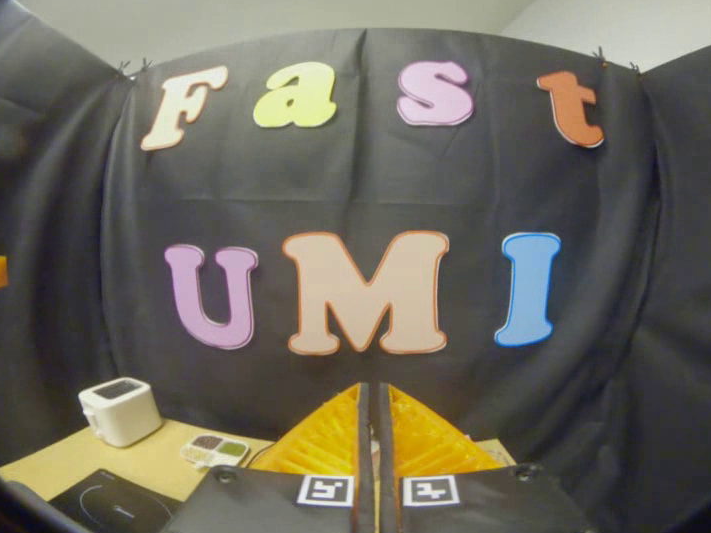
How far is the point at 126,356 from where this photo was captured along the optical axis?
776 mm

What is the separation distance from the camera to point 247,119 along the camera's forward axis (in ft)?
2.512

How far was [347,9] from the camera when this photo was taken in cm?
139.9

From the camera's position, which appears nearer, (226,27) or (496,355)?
(496,355)

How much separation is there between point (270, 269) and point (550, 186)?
759mm

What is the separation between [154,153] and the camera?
0.783 meters

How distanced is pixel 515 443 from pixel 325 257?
81.0 cm

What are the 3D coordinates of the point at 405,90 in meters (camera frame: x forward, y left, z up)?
(0.738, -0.129, 0.537)

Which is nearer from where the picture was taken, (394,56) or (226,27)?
(394,56)

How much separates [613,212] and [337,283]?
80.8 cm

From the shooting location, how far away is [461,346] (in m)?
0.726

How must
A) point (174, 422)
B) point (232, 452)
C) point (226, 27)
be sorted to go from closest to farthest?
point (232, 452)
point (174, 422)
point (226, 27)

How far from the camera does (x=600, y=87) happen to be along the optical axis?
0.701m

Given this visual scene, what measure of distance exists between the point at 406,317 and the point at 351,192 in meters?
0.358

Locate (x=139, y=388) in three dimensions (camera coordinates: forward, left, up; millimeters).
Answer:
(672, 592, -382)

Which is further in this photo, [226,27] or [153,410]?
[226,27]

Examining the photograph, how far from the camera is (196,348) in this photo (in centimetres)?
76.8

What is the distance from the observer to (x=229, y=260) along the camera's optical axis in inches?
29.28

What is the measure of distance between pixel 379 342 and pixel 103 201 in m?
0.988

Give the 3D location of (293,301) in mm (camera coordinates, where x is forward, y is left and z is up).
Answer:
(751, 148, -95)

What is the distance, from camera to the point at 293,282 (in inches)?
29.49

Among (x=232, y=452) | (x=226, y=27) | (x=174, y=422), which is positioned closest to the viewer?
(x=232, y=452)

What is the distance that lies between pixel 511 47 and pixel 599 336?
3.472ft
